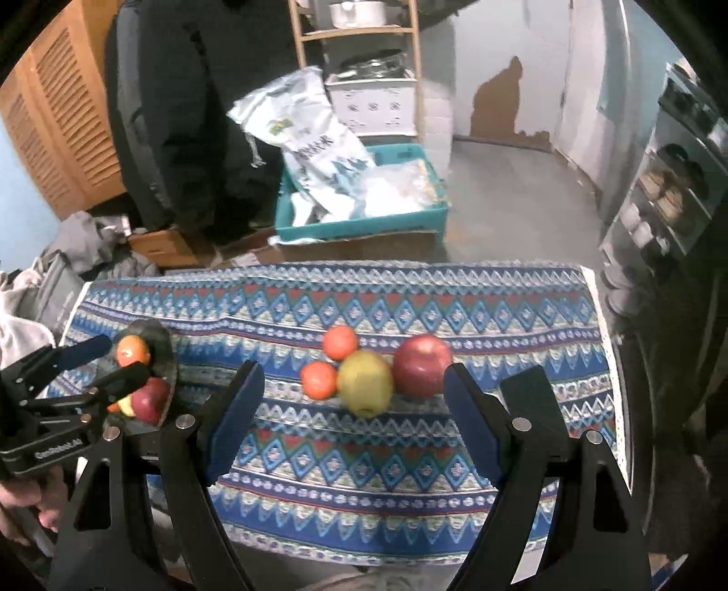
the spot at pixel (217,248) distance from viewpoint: 1.018 m
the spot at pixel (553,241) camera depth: 0.902 m
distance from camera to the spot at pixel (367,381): 0.284 m
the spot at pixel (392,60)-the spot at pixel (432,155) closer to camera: the spot at pixel (392,60)
